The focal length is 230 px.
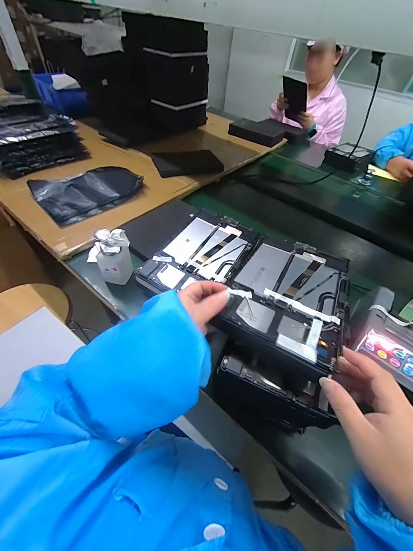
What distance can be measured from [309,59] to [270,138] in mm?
614

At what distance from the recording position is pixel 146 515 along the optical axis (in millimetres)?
194

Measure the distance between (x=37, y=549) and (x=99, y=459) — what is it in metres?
0.07

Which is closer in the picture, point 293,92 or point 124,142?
point 124,142

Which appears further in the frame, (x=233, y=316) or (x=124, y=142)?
(x=124, y=142)

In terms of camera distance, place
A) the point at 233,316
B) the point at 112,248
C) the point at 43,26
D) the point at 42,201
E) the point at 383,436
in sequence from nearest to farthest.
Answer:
the point at 383,436 < the point at 233,316 < the point at 112,248 < the point at 42,201 < the point at 43,26

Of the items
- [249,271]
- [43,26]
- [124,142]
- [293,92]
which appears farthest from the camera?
[43,26]

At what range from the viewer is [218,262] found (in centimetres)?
44.2

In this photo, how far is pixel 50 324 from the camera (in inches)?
24.86

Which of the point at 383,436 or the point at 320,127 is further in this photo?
the point at 320,127

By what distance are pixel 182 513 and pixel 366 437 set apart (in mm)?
182

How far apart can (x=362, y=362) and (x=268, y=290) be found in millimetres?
132

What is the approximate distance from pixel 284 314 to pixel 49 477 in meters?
0.26

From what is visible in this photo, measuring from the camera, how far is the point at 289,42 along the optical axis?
1.75 metres

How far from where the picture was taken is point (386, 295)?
0.39 meters

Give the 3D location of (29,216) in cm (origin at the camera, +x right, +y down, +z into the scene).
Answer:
(-52.3, -17.5, 67.0)

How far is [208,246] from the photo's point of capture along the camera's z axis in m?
0.47

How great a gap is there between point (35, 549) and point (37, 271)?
4.097 ft

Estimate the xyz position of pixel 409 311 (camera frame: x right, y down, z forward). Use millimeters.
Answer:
(370, 66, 411)

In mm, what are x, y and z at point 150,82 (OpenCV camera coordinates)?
(-250, -856, 1003)

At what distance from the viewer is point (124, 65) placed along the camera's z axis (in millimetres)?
947

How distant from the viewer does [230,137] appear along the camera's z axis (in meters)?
1.12

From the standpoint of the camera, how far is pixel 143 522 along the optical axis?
18.9 centimetres
